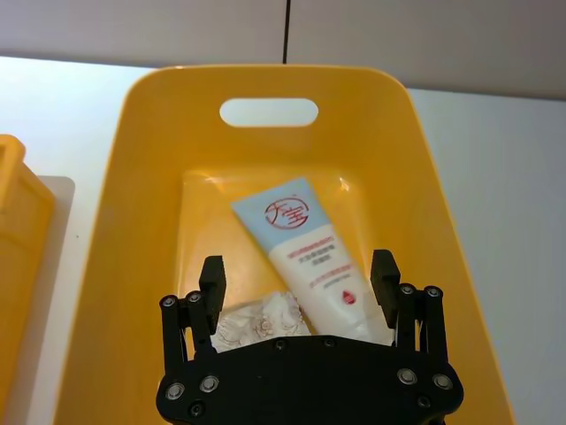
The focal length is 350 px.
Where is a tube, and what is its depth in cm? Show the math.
Position in the image: (286, 219)
Edge pixels: (288, 286), (346, 252)
Size in pixels = √((346 - 288)² + (286 - 252)²) = 67 px
Real size ≈ 5.7 cm
Distance = focal length · real size / size in pixels = 350 · 5.7 / 67 = 29.8 cm
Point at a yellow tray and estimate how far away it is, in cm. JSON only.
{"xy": [364, 143], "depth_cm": 31.0}
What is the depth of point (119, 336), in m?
0.213
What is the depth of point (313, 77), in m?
0.254
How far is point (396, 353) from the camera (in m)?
0.115
